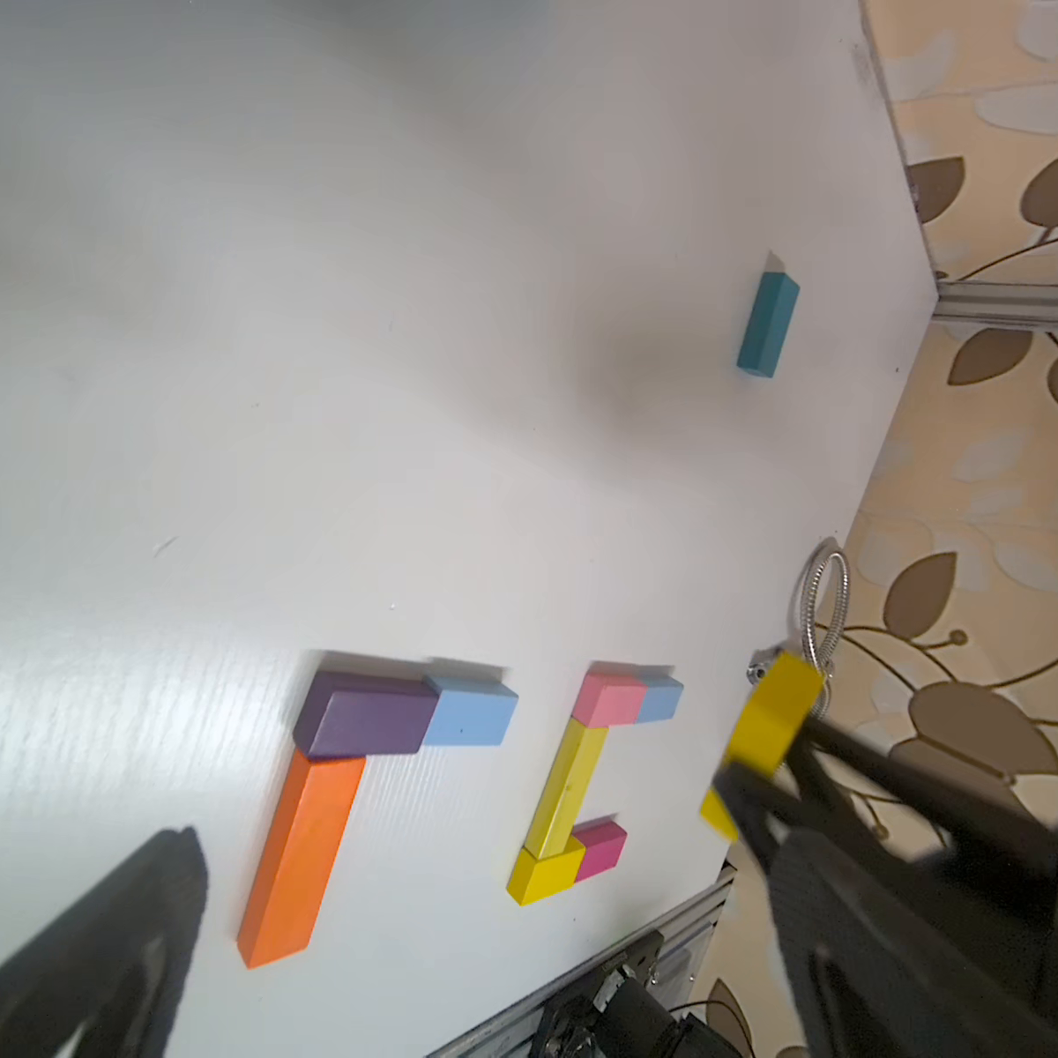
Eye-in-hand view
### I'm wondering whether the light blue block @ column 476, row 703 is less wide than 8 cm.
Yes.

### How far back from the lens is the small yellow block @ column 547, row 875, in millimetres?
396 mm.

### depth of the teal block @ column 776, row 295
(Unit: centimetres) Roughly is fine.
39 cm.

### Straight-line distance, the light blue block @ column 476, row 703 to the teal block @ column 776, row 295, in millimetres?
311 mm.

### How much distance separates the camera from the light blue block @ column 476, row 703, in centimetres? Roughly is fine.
29 cm.

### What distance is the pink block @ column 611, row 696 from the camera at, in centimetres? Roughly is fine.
39 cm.

